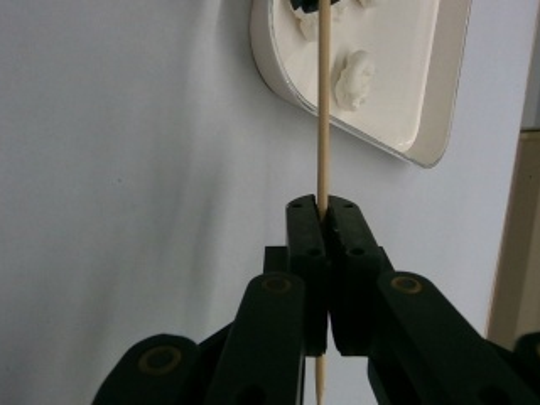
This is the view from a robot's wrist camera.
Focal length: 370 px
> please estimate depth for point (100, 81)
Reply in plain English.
The z-distance from the camera to point (100, 81) is 0.100 m.
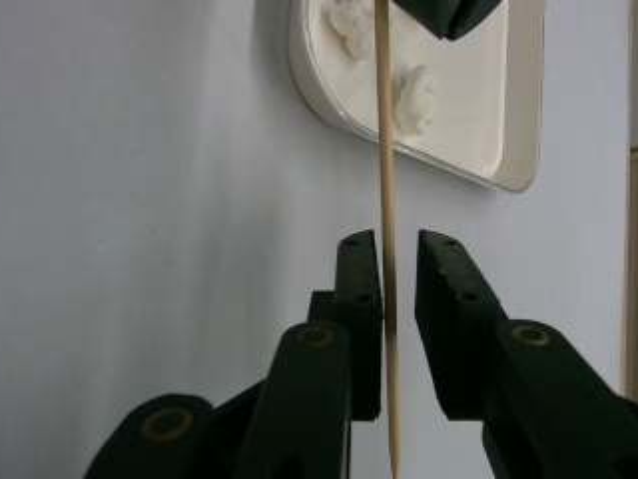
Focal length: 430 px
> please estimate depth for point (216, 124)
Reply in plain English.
The z-distance from the camera to point (216, 124) is 0.123 m.
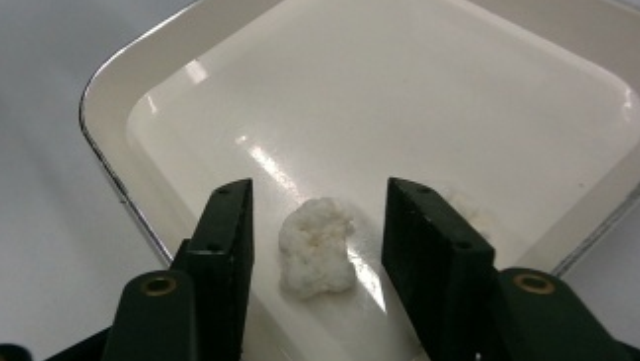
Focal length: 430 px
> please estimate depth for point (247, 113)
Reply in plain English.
The z-distance from the camera to point (247, 113) is 0.153 m.
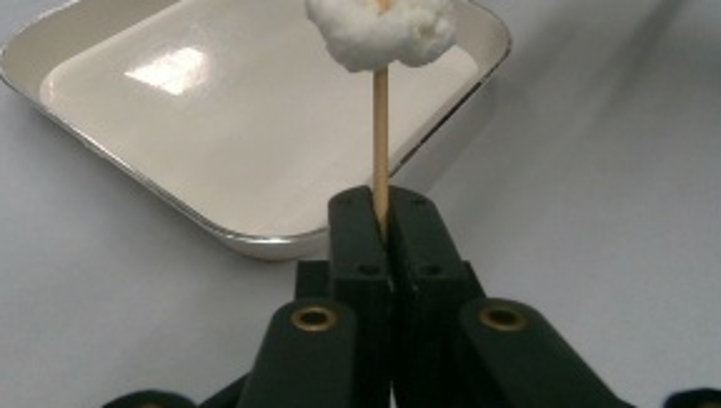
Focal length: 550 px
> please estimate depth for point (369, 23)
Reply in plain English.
The z-distance from the camera to point (369, 23) is 0.081 m.
